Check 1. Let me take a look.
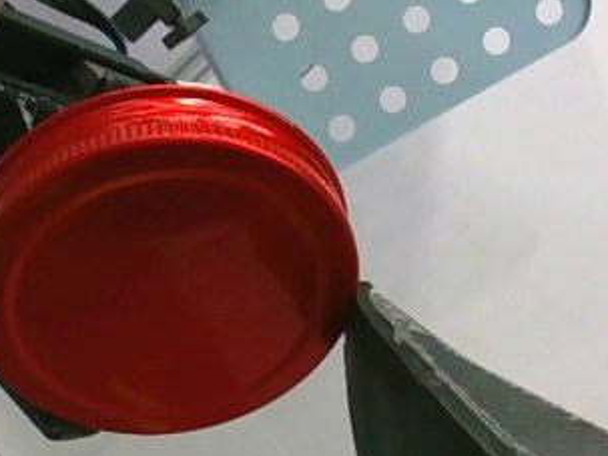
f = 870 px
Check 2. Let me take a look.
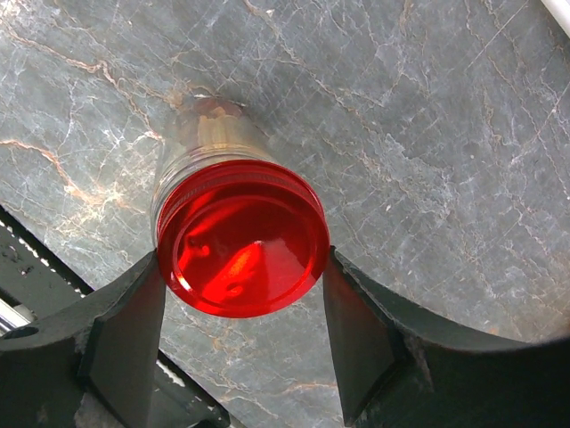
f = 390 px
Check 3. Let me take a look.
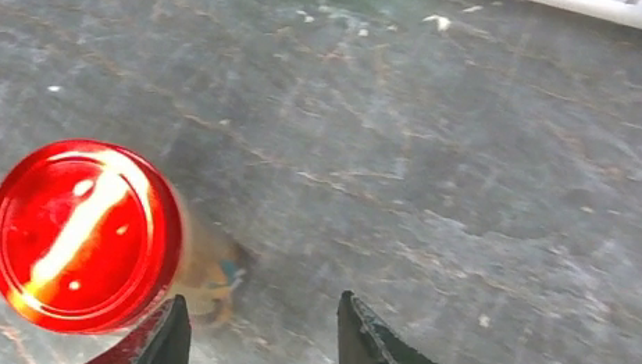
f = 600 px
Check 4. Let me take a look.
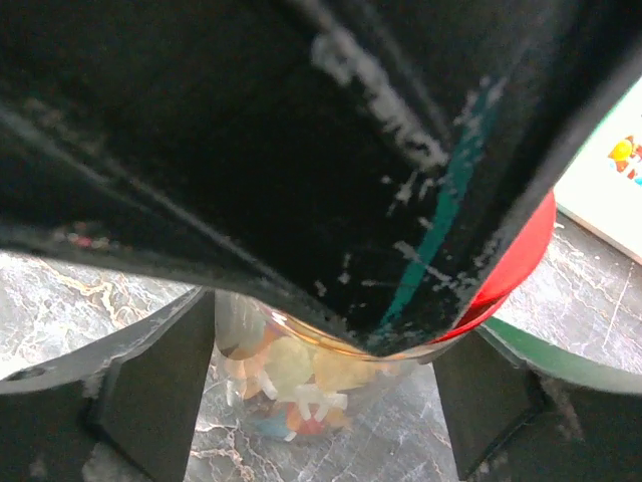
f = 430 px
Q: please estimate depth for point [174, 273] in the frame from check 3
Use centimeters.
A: 18.8
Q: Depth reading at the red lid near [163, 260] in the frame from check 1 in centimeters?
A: 13.0
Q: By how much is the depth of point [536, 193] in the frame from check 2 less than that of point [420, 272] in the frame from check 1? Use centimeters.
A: 50.1
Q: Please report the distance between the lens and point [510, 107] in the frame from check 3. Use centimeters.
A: 32.1
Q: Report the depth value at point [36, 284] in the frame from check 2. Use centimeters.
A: 26.6
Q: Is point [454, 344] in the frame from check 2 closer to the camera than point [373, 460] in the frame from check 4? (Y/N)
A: Y
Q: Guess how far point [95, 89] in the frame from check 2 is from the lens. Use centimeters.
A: 22.1
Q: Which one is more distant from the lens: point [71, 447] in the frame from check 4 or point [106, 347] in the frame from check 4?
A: point [106, 347] in the frame from check 4
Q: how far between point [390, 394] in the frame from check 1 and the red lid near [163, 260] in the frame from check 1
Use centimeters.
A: 3.8
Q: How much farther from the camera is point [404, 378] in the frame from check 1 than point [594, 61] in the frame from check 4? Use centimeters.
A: 8.0
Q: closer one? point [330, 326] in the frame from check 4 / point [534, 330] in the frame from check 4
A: point [330, 326] in the frame from check 4
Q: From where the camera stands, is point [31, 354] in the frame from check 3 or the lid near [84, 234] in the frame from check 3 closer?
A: lid near [84, 234] in the frame from check 3
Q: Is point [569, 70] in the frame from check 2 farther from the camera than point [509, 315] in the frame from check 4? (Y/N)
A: Y
